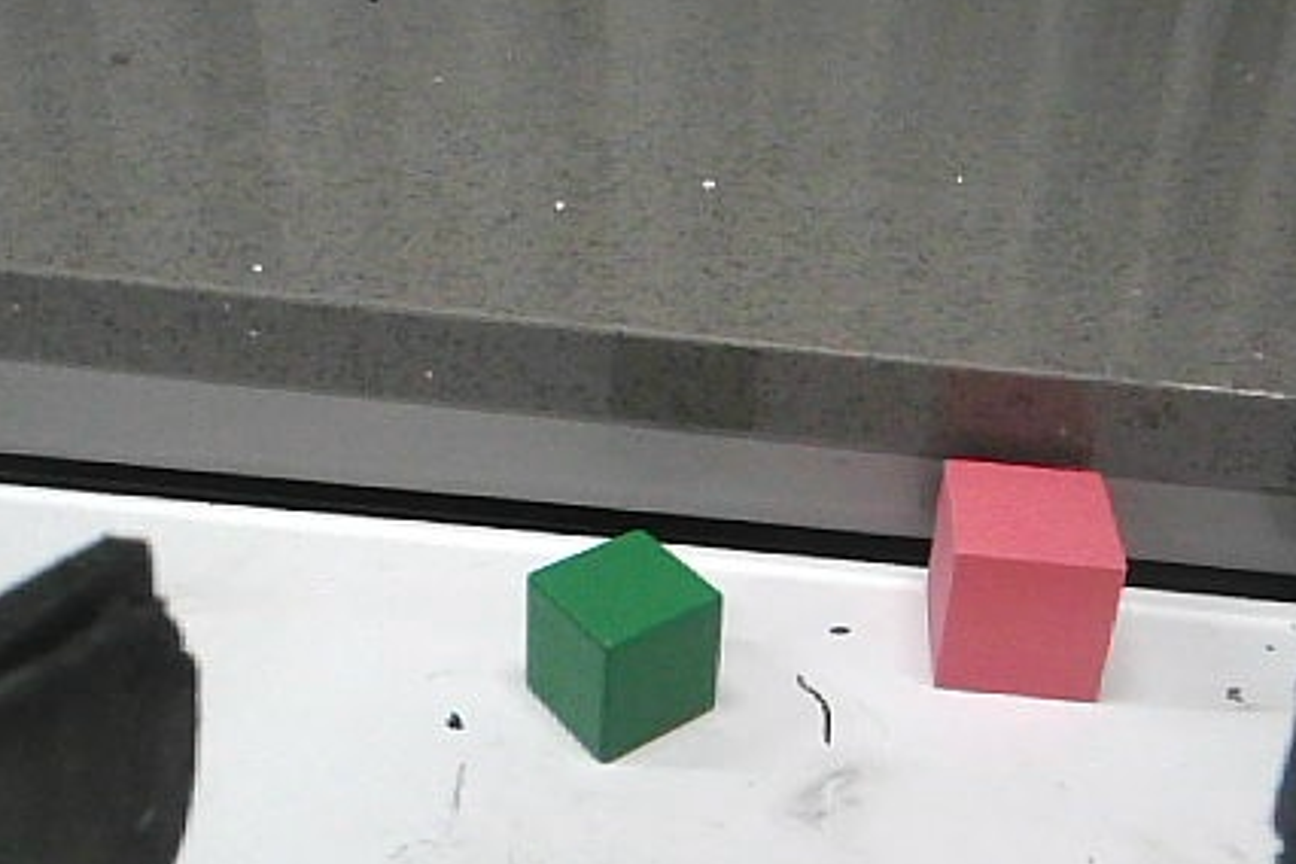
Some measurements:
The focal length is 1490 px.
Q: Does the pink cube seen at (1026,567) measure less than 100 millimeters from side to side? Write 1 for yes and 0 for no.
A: 1
